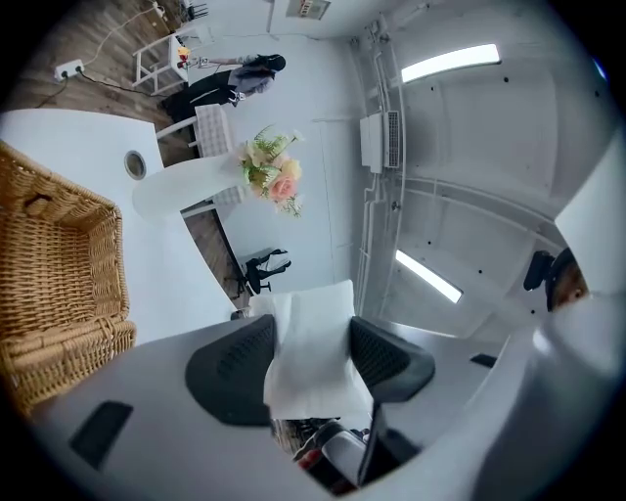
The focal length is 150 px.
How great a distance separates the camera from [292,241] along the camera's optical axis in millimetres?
2930

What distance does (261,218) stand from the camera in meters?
2.534

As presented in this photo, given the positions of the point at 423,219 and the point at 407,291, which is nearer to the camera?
the point at 423,219

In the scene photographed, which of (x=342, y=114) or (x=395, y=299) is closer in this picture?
(x=342, y=114)

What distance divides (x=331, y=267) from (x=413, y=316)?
101.33 inches

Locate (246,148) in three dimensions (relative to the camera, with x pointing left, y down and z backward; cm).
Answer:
(10.5, -15.7, -19.8)

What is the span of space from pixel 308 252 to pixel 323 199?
116.7 centimetres

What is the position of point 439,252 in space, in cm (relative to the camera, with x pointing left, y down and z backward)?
(-230.7, 11.3, -221.5)

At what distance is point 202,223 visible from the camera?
1773 mm

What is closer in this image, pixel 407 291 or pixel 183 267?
pixel 183 267

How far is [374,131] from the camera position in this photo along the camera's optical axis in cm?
190.8

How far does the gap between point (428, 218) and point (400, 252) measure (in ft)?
2.935

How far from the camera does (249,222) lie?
2490 millimetres

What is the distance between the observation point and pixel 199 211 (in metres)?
1.276

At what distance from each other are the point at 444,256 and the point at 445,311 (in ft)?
4.010

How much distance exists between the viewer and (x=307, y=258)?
323.8 centimetres

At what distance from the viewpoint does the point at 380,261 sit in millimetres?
3580

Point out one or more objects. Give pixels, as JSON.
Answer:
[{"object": "thin white paper tissue", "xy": [312, 352]}]
